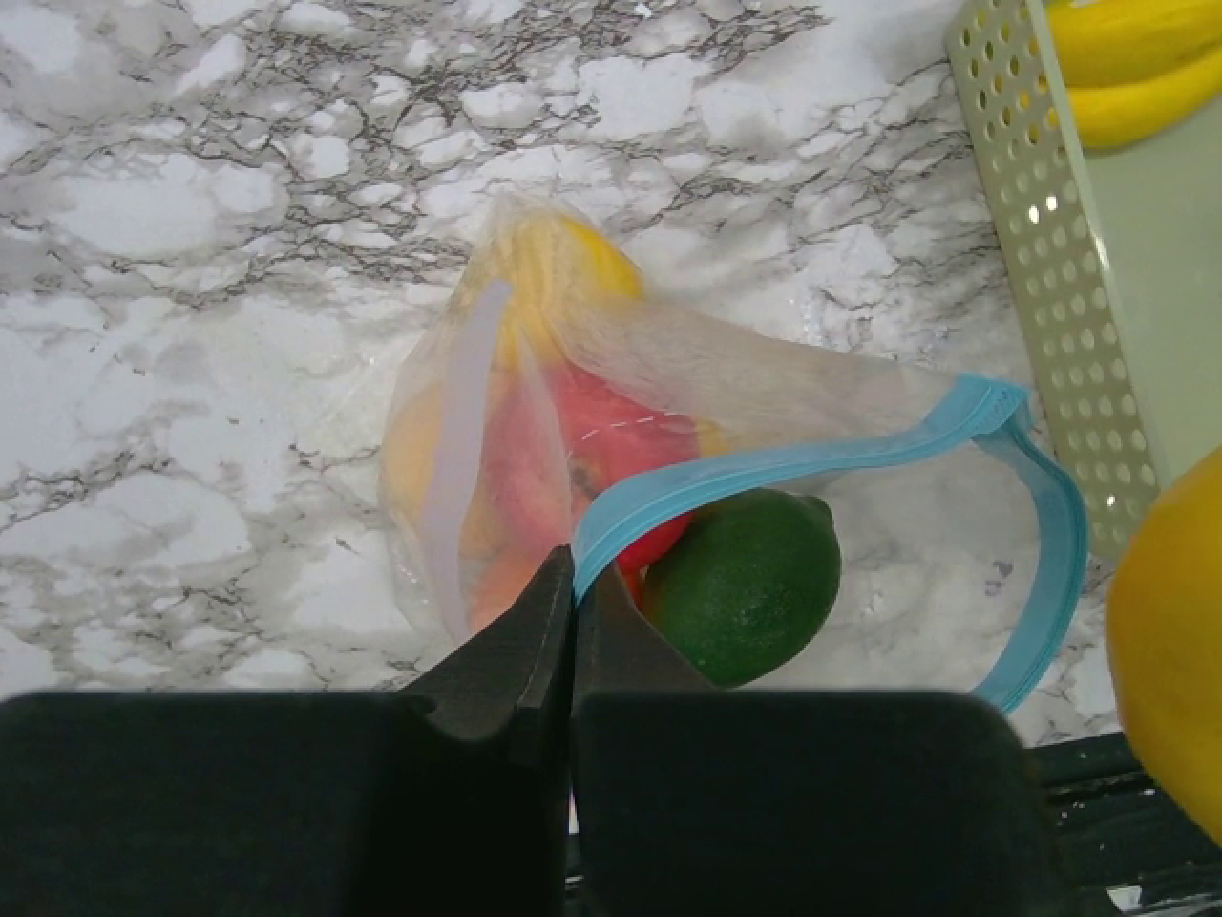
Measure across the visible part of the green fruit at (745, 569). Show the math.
Real size ≈ 5.7 cm
Opposite edges: (696, 520), (812, 636)
Size in the image = √((812 − 696)² + (636 − 520)²) = 164 px
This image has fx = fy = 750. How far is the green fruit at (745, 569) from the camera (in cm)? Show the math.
Distance = focal length × real size ÷ size in the image = 750 × 5.7 ÷ 164 = 26.1 cm
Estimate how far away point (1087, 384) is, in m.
0.32
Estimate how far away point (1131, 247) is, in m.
0.36
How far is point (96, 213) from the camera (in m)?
0.37
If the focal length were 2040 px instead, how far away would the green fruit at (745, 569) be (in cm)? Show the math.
Distance = focal length × real size ÷ size in the image = 2040 × 5.7 ÷ 164 = 70.9 cm
